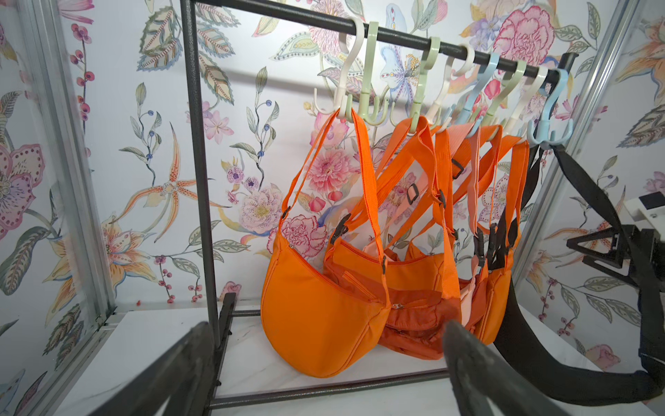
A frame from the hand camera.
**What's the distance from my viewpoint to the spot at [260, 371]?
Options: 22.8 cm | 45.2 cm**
45.2 cm

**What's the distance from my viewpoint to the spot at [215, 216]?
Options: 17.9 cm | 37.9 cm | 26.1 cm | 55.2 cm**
55.2 cm

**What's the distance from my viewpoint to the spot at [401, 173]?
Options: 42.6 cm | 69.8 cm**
42.6 cm

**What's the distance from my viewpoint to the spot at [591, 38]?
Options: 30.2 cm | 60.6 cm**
60.6 cm

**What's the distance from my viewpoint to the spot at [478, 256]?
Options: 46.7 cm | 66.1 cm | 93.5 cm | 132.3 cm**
46.7 cm

